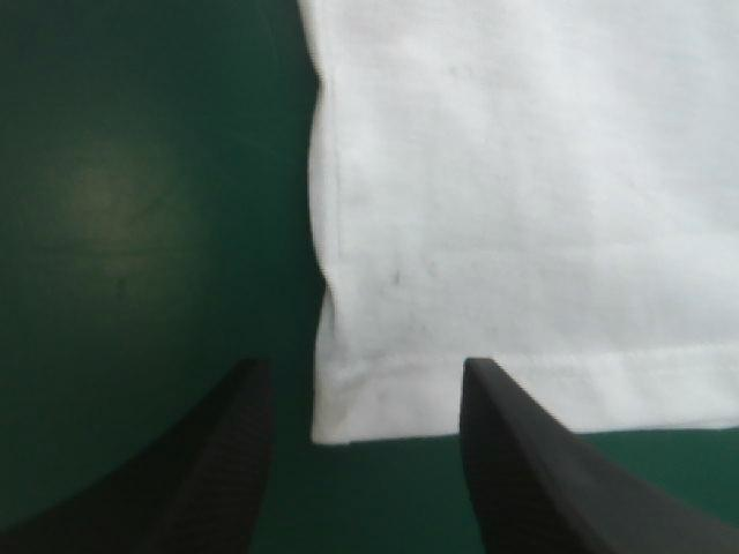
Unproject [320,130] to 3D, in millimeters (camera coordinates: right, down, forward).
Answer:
(-11, -28, 135)

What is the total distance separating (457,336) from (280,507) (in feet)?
0.23

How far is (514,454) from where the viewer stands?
85 mm

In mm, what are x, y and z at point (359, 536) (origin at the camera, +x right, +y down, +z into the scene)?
(-1, 84, 167)

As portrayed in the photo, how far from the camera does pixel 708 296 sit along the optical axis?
149mm

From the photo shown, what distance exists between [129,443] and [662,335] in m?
0.15

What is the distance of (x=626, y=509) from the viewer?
67 millimetres

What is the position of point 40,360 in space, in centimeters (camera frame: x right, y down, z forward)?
(-8.6, 3.0, 15.3)

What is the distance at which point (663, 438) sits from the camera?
0.16m

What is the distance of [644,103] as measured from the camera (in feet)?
0.46

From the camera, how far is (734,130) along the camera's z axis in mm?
138

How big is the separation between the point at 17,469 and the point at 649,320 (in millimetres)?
177

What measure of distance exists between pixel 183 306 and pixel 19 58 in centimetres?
7.0

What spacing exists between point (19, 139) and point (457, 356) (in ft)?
0.40

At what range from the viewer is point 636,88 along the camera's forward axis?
13.8 centimetres

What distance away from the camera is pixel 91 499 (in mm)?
69

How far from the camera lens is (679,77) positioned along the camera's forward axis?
13.7 cm

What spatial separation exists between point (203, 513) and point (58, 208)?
0.322 ft
